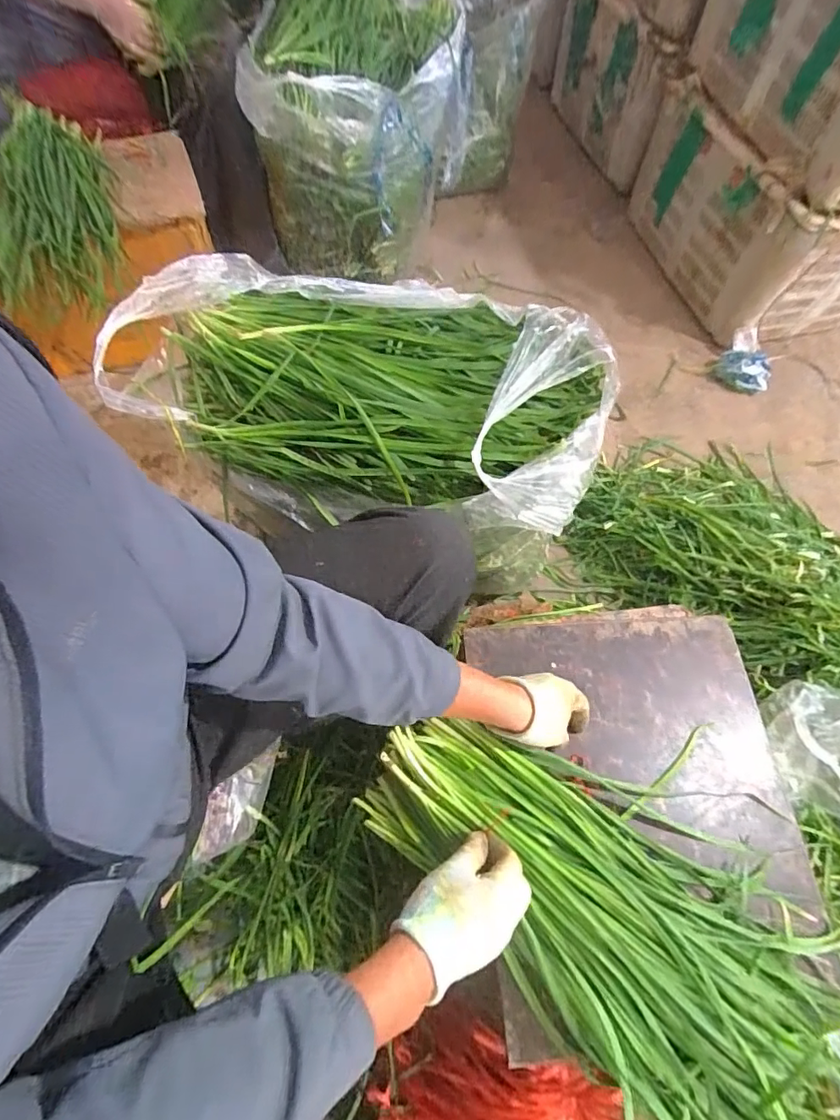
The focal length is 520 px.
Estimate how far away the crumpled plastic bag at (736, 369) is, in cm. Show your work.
Edges: (709, 372), (770, 372)
Physical span ≈ 15.1 cm
Span in pixels = 770 − 709 = 61 px
Distance = focal length × physical span ÷ span in pixels = 520 × 15.1 ÷ 61 = 128.7 cm
